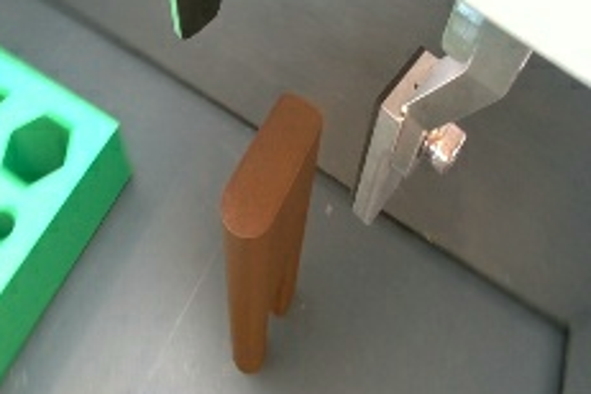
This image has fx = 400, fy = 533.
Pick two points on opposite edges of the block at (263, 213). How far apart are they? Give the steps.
Physical span ≈ 15.1 cm
Opposite edges: (238, 368), (283, 95)
Span in the image = √((283 − 238)² + (368 − 95)²) = 277 px
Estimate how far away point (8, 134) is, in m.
0.306
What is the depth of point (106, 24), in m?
0.422
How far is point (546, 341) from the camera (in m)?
0.293
